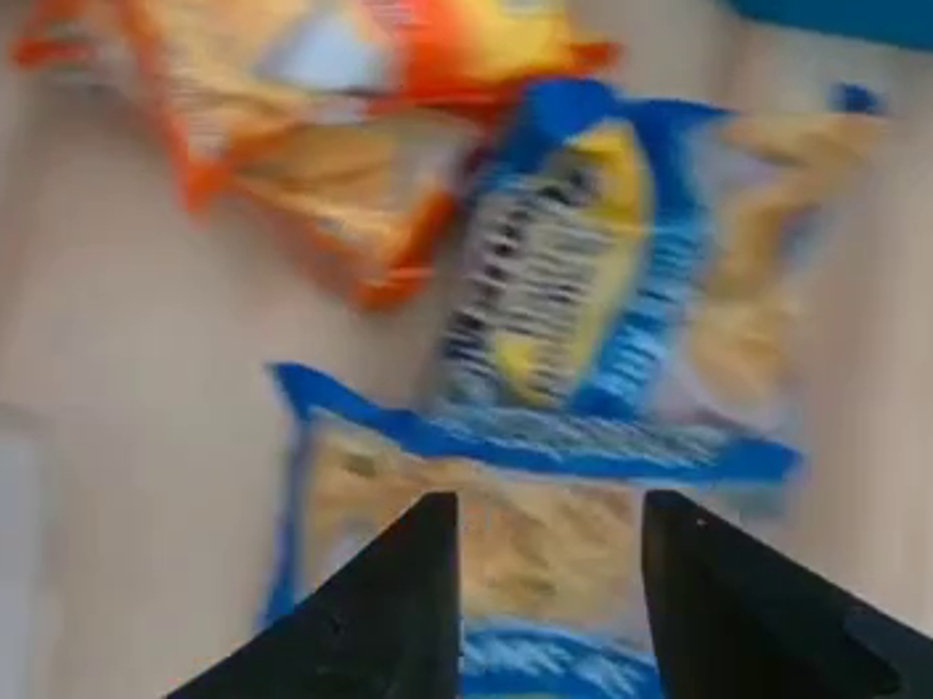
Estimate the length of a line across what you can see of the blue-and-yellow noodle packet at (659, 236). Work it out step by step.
Real size ≈ 8.8 cm
Endpoints: (646, 413), (670, 101)
Apparent size = √((670 − 646)² + (413 − 101)²) = 313 px
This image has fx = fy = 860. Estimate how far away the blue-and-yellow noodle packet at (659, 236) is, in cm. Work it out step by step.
Depth = focal length × real size ÷ apparent size = 860 × 8.8 ÷ 313 = 24.2 cm
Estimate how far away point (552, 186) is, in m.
0.23
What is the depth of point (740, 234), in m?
0.24
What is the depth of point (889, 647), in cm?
6.6
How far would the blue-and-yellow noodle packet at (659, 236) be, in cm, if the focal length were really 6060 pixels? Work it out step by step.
Depth = focal length × real size ÷ apparent size = 6060 × 8.8 ÷ 313 = 170.4 cm
